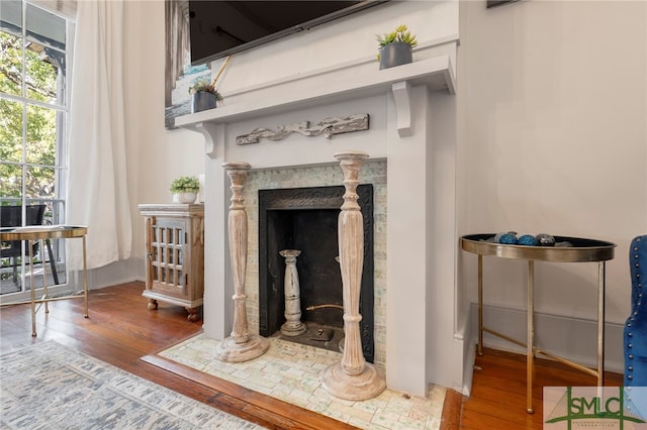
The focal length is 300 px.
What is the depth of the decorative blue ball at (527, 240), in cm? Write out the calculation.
Opposite edges: (517, 240), (538, 241)
True size ≈ 8.8 cm
Size in pixels = √((538 − 517)² + (241 − 240)²) = 21 px
Distance = focal length × true size ÷ size in pixels = 300 × 8.8 ÷ 21 = 125.7 cm
